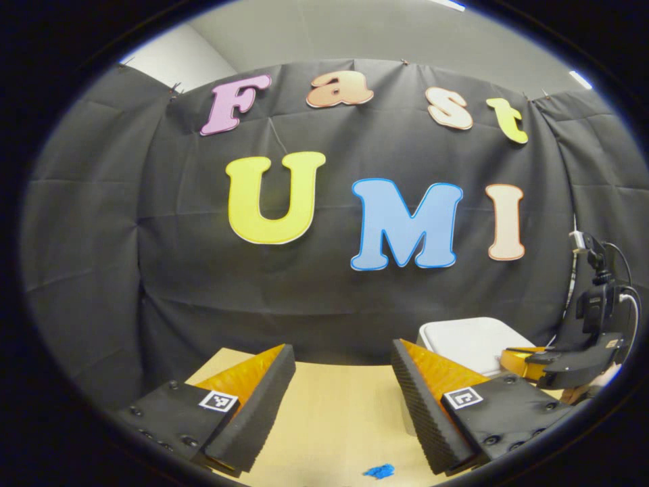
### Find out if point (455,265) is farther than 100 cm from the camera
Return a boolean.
False

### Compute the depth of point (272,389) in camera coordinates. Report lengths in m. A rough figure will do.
0.09 m.

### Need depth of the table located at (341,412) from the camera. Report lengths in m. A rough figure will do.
0.42 m.

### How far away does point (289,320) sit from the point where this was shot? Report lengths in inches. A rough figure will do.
28 in.

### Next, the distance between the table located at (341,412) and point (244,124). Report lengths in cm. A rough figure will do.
117 cm.

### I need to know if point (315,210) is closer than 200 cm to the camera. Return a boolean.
True

